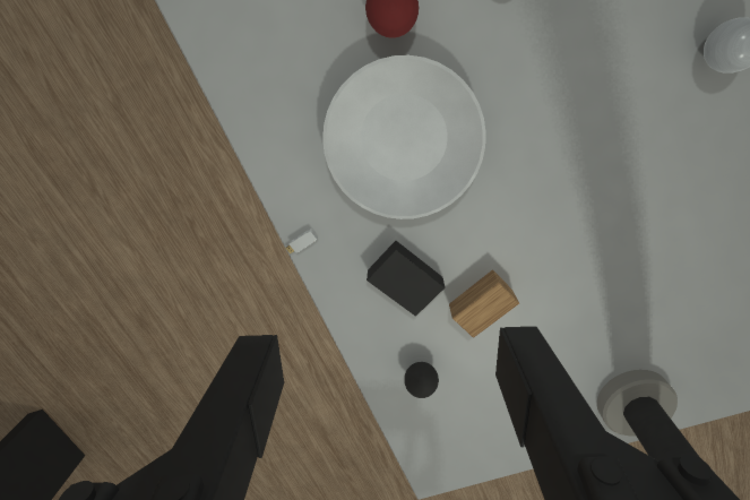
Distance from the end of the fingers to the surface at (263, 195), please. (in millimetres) 343
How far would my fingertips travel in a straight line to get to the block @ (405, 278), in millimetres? 321
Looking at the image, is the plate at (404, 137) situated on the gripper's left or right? right
